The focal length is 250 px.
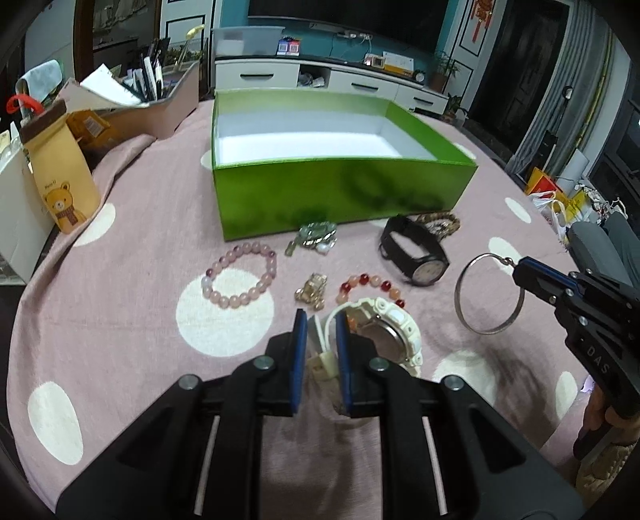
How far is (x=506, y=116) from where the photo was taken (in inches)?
75.98

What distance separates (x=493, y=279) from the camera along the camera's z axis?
22.4cm

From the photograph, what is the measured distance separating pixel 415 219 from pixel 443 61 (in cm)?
251.9

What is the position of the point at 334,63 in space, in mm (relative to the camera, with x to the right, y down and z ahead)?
(106, -1402, 1404)

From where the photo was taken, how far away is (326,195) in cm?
19.5

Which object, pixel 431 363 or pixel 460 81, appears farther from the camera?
pixel 460 81

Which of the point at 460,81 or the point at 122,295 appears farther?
the point at 460,81

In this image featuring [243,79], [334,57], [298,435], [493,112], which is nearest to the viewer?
[298,435]

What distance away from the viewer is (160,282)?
162 mm

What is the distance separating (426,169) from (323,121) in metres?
0.20

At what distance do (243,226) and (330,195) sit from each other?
0.245 feet

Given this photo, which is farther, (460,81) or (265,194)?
(460,81)

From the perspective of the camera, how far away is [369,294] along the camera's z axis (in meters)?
0.19

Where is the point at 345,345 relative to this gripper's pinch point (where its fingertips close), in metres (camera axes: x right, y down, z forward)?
(0.011, 0.002, -0.038)

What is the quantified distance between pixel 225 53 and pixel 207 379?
187.0cm

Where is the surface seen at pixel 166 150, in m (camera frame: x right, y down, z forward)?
(-0.217, -0.147, 0.276)

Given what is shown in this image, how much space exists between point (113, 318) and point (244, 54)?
6.006 ft

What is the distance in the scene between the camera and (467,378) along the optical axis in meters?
0.15

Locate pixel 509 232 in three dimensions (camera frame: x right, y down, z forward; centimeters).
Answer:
(28.9, -3.2, 29.3)

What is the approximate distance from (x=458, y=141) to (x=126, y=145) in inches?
27.53

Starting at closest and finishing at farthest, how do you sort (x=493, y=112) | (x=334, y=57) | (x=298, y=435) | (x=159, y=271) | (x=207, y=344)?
(x=298, y=435), (x=207, y=344), (x=159, y=271), (x=334, y=57), (x=493, y=112)

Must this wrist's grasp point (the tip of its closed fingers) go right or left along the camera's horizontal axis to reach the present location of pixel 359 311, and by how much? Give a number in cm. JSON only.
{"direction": "right", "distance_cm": 2.2}

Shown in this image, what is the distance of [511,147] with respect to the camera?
1890 mm

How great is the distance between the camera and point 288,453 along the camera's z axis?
0.11 m

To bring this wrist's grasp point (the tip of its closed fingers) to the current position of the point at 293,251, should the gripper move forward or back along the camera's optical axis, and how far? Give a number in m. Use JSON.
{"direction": "forward", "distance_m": 0.073}

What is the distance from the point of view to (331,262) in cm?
20.3

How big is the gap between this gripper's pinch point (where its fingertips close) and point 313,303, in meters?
0.04
